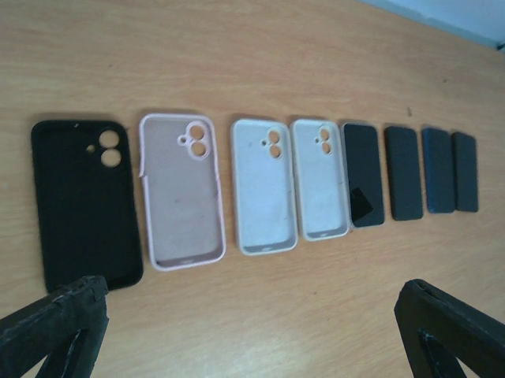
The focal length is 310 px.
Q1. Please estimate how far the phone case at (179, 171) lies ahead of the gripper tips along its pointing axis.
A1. It's 214 millimetres.

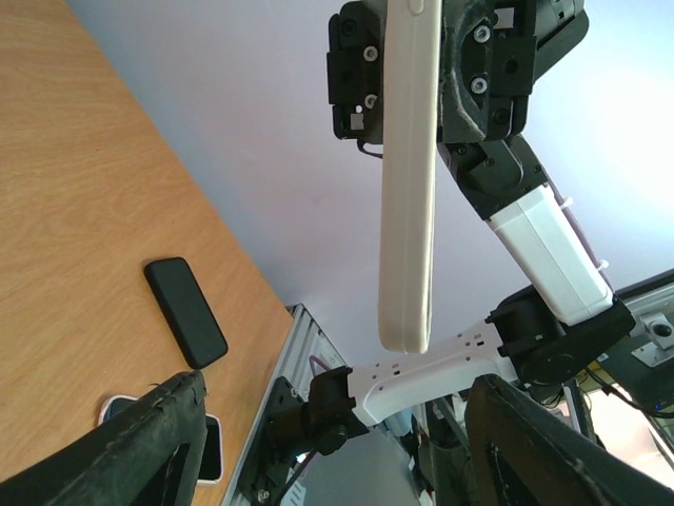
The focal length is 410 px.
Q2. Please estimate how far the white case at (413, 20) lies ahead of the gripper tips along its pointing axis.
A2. It's 32 millimetres.

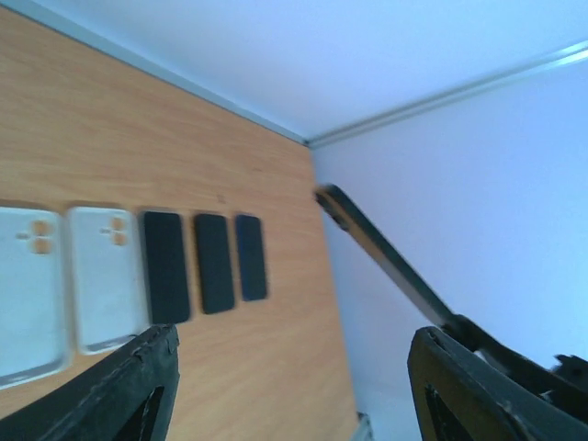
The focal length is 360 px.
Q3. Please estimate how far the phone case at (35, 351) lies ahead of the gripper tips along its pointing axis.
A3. It's 157 millimetres.

